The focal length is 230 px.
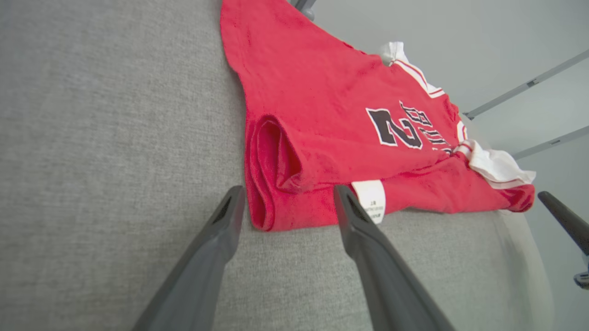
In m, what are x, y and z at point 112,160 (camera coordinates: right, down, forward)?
(-0.078, 0.002, 0.096)

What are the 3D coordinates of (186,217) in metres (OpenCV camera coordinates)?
(-0.049, 0.027, 0.102)

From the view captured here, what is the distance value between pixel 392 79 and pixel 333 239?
25.5 centimetres

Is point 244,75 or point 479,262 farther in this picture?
point 479,262

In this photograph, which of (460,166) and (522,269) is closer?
(460,166)

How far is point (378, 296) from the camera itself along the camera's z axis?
61 millimetres

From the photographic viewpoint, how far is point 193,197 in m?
0.108

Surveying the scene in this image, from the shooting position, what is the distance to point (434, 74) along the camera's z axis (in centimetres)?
82.8

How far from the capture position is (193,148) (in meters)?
0.118

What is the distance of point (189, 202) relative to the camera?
0.106 metres

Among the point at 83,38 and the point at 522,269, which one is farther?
the point at 522,269

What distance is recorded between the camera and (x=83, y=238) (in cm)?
8.1

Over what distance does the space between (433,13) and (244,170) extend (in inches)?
29.22

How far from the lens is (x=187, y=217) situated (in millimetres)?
103

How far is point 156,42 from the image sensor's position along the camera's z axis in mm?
135

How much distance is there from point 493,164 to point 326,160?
293 millimetres
